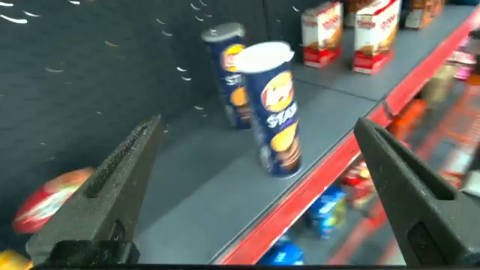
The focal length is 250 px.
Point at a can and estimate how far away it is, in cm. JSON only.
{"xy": [262, 61], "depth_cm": 30.7}
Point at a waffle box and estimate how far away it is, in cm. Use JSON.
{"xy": [322, 17], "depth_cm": 57.2}
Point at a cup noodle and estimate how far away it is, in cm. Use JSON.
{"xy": [377, 17], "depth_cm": 49.5}
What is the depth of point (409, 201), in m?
0.084
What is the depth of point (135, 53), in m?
0.415
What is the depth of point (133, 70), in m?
0.423
